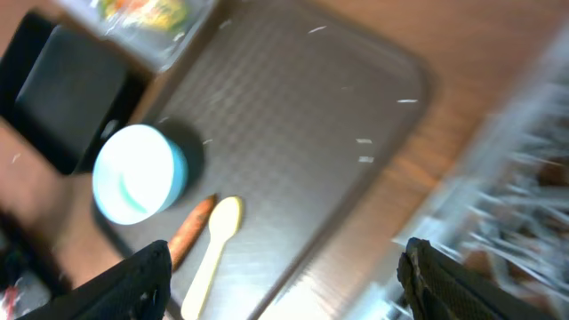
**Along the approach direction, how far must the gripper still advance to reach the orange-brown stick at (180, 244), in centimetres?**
Around 20.1 centimetres.

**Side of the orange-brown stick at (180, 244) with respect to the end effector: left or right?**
Left.

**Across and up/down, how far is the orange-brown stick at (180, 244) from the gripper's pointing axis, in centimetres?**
Left 12.3 centimetres, down 16.7 centimetres.

